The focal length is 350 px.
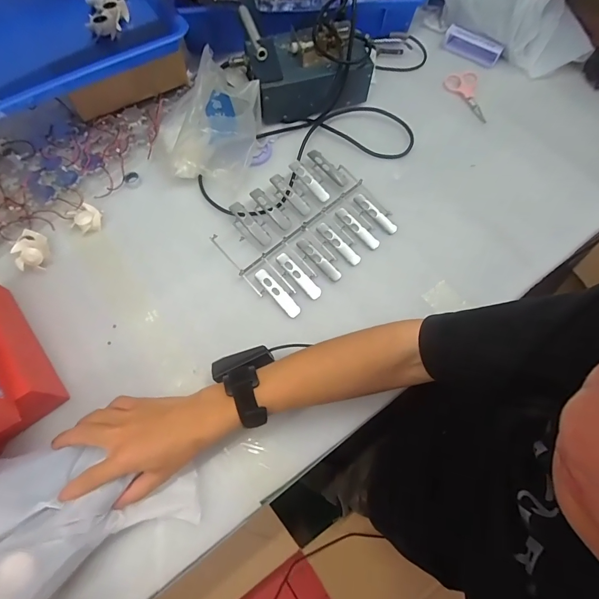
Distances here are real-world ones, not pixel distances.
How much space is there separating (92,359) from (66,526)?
0.18 meters

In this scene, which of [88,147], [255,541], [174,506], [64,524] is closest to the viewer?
[64,524]

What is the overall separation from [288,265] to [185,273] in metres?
0.14

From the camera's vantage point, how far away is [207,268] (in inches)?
18.95

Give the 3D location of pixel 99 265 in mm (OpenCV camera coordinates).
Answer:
(-280, -47, 488)

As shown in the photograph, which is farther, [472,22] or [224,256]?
[472,22]

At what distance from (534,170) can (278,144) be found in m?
0.41

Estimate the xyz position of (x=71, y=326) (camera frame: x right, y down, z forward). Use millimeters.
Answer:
(-299, 36, 456)

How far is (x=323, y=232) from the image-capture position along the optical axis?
50.7cm

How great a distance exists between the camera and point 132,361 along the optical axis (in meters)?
0.43

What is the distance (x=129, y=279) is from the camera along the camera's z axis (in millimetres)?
482

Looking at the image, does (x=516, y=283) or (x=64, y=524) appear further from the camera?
(x=516, y=283)

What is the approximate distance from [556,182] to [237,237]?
0.51 m

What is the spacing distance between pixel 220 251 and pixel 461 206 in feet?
1.20

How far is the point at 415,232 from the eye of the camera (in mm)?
518

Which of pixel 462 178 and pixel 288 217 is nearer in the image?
pixel 288 217

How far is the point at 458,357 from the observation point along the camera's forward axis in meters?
0.33

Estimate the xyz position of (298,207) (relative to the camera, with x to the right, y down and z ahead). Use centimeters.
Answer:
(-0.2, -13.3, 51.5)

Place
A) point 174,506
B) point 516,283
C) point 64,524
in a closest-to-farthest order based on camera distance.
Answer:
point 64,524
point 174,506
point 516,283

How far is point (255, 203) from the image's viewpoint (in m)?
0.51

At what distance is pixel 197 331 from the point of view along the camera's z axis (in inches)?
17.87

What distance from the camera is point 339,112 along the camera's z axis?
59.6 centimetres

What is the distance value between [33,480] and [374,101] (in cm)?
68.4
